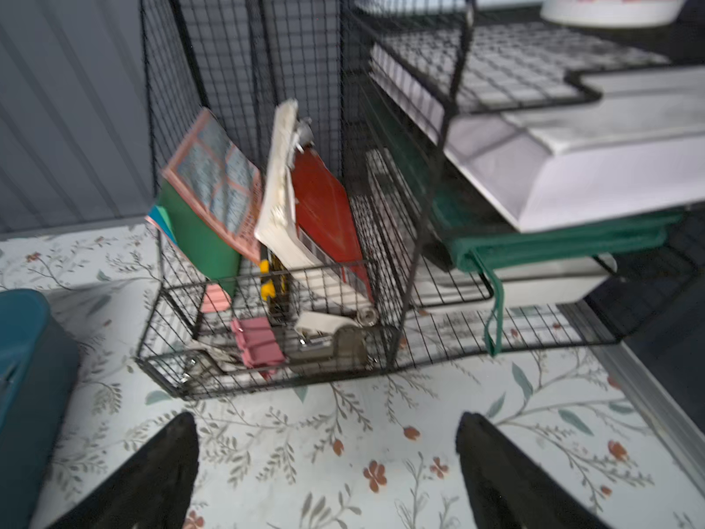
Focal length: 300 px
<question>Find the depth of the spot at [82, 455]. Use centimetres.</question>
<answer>22.4</answer>
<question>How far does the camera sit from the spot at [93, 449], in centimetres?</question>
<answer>22.7</answer>
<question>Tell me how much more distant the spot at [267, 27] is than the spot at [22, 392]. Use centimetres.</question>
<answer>12.8</answer>
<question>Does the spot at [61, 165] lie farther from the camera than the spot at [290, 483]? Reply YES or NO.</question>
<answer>YES</answer>
